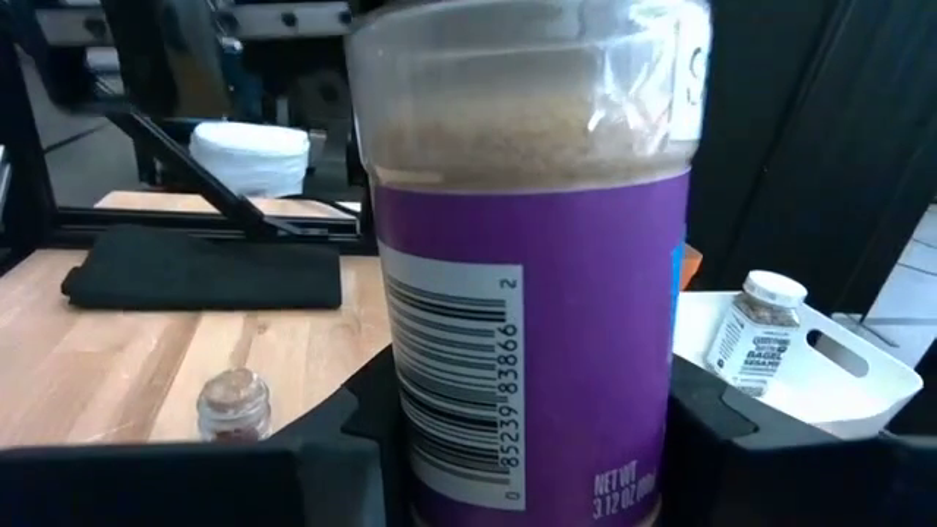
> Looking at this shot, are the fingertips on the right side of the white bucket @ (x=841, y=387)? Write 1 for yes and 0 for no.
0
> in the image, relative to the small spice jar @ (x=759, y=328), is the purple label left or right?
Left
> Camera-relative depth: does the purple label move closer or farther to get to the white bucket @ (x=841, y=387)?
Farther
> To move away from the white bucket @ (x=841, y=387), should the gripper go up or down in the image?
Up
